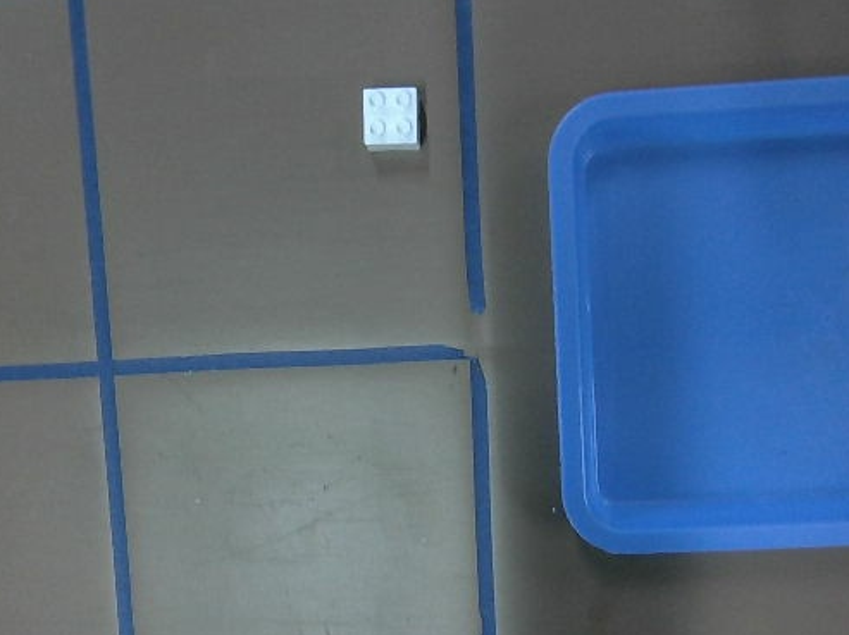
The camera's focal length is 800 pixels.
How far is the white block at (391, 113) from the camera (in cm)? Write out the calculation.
Real span ≈ 3.6 cm
Endpoints: (391, 88), (391, 148)
Apparent span = 148 − 88 = 60 px
Depth = focal length × real span / apparent span = 800 × 3.6 / 60 = 48.0 cm
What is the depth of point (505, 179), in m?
0.49
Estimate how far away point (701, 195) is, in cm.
48.5
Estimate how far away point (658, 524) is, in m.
0.49
